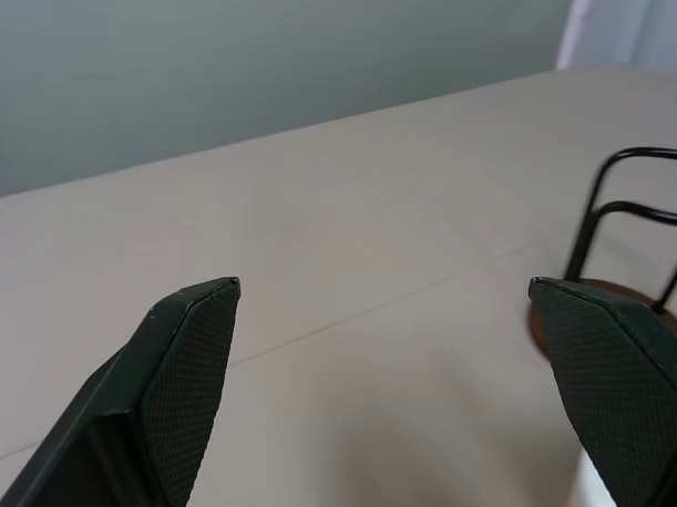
Prompt: I'm wondering how far pixel 567,300 is from pixel 162,310.
A. 79 millimetres
B. 39 millimetres
Response: A

Prompt: From the camera's point of view, which is nearer: pixel 567,300 or pixel 638,415?
A. pixel 638,415
B. pixel 567,300
Response: A

Prompt: How far is pixel 206,424 from where the picture was taken?
A. 81 millimetres
B. 42 millimetres
Response: A

